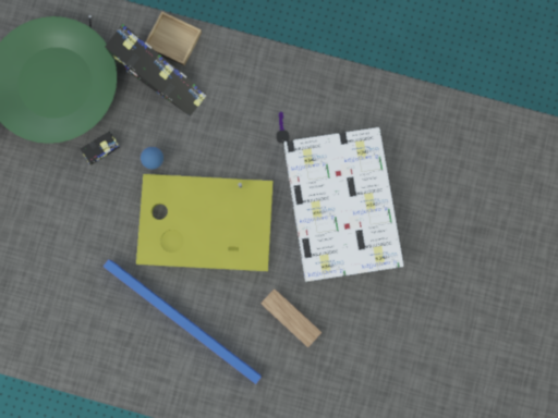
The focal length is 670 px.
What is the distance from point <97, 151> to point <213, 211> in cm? 20 cm.
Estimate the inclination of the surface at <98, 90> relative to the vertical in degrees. 68 degrees.
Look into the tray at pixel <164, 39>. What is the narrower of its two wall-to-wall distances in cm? 6 cm.
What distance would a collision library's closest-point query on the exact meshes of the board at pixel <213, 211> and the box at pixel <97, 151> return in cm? 6 cm.
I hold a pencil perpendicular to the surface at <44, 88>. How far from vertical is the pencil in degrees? 0 degrees.
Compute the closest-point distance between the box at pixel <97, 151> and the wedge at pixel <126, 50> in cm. 9 cm.
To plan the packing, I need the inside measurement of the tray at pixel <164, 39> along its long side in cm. 6 cm.
